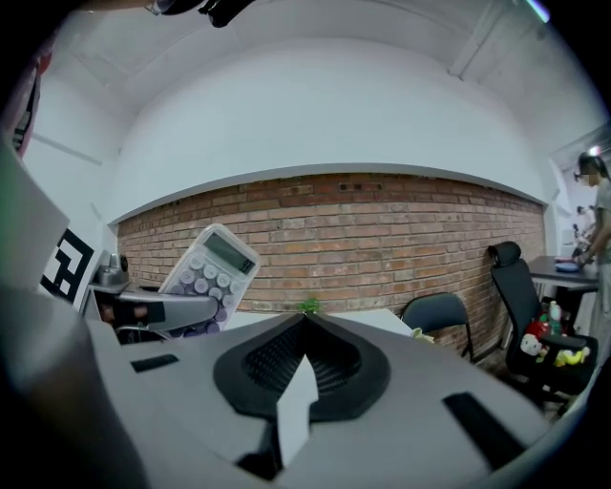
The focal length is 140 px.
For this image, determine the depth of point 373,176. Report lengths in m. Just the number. 0.666
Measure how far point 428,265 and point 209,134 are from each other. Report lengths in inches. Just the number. 54.9
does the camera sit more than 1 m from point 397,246 No
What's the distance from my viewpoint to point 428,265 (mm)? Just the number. 618
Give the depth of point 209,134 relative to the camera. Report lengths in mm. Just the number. 611
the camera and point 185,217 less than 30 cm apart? No
